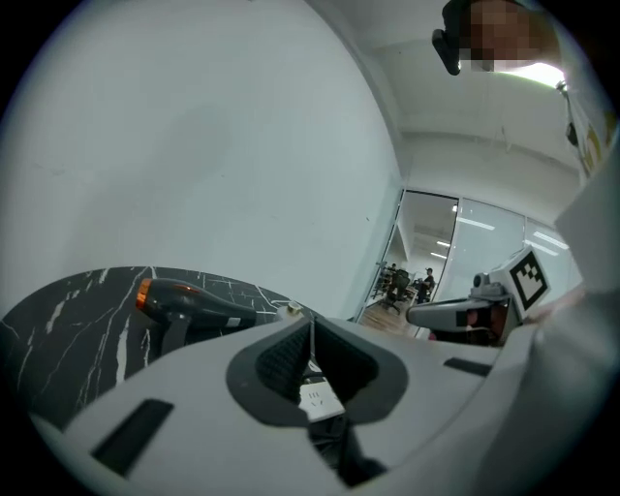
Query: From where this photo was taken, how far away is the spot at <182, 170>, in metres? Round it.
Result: 0.35 m
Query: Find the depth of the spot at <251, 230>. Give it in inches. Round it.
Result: 24 in
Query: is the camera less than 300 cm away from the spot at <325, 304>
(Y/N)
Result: Y
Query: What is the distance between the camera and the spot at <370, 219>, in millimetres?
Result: 1424 mm
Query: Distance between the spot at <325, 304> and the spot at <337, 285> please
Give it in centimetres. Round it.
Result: 22 cm
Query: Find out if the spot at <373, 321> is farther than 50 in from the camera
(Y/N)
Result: Y
